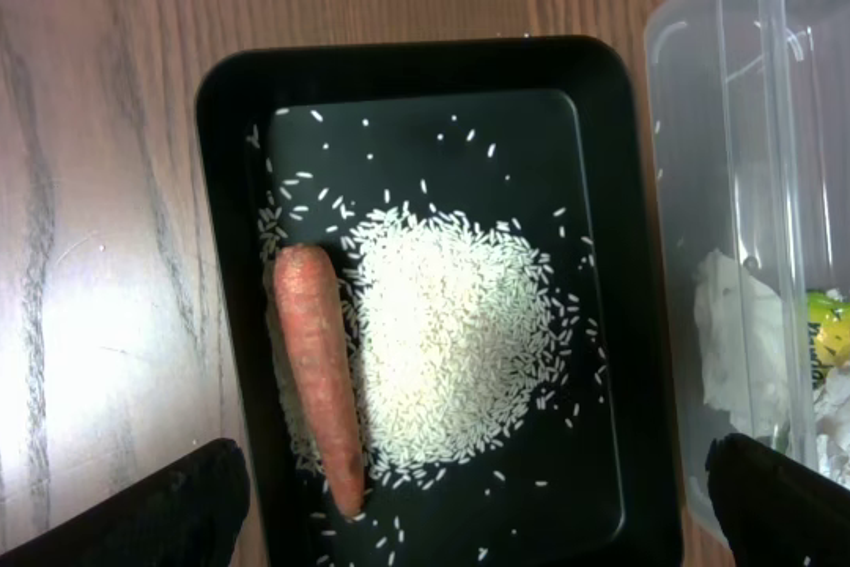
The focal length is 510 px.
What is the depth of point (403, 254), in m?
0.25
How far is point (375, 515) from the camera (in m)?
0.25
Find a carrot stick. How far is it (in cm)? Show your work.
Pixel: (317, 370)
Opposite edges: (297, 246), (344, 513)
Span in the image = sqrt((344 - 297)^2 + (513 - 246)^2) = 271 px
Actual span ≈ 12.6 cm
Distance = focal length * actual span / span in the image = 510 * 12.6 / 271 = 23.7 cm
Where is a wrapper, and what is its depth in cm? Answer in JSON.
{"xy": [833, 328], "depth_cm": 29.9}
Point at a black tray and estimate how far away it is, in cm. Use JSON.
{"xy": [219, 188], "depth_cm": 20.7}
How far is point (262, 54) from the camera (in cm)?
19.8
